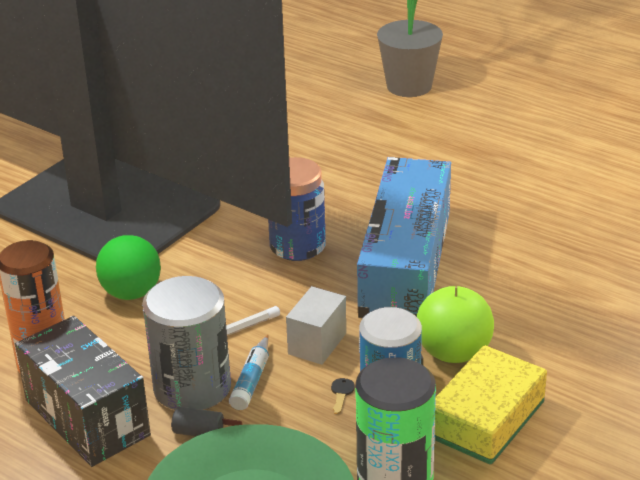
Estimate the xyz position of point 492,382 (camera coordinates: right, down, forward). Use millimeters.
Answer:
(157, 129, 1256)

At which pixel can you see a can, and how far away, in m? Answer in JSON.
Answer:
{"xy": [187, 343], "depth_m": 1.238}

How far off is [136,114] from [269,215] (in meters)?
0.18

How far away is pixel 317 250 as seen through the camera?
4.858ft

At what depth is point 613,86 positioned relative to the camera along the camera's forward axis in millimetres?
1782

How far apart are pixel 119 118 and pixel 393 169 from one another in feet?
0.98

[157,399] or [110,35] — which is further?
[110,35]

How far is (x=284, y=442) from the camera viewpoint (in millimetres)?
1231

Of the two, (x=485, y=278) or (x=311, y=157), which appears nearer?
(x=485, y=278)

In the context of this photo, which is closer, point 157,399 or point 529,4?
point 157,399

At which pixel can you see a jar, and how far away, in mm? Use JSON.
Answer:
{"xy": [304, 214], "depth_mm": 1445}

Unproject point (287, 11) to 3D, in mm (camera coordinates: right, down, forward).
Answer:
(-47, -329, 1989)

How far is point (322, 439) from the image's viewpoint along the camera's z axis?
125.6 centimetres

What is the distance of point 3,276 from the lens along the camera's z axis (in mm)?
1265

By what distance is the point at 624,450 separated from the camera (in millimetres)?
1235

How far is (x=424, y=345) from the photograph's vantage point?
4.341 feet

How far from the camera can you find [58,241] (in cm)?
151.6

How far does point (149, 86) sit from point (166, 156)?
8.1 centimetres

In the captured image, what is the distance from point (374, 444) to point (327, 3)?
1.01m
